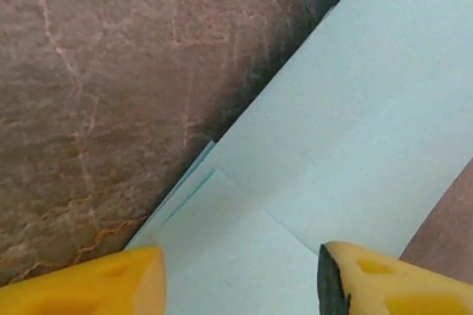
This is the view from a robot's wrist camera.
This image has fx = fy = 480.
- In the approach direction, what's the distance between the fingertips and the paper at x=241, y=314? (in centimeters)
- approx. 1.0 centimeters
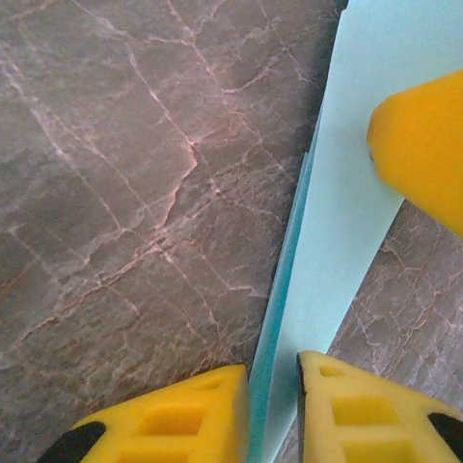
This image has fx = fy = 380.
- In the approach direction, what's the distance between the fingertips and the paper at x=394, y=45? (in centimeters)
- approx. 5.4 centimeters
